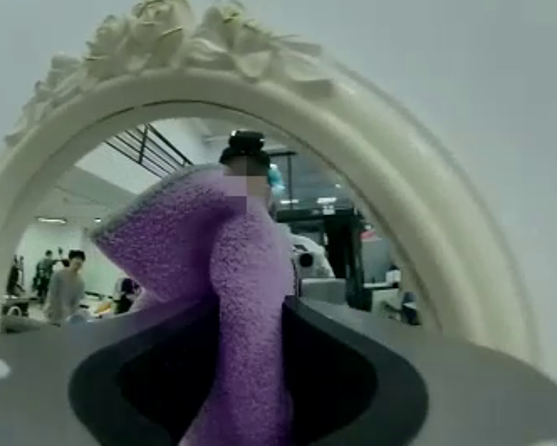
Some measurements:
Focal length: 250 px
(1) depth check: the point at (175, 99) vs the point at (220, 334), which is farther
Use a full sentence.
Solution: Of the two, the point at (175, 99) and the point at (220, 334), the farther is the point at (175, 99).
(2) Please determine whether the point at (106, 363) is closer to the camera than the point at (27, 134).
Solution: yes
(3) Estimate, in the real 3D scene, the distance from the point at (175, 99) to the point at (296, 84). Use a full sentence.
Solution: The point at (175, 99) and the point at (296, 84) sit about 103 millimetres from each other.
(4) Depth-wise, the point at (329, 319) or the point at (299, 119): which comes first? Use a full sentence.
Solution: From the camera's viewpoint, the closer of the point at (329, 319) and the point at (299, 119) is the point at (329, 319).
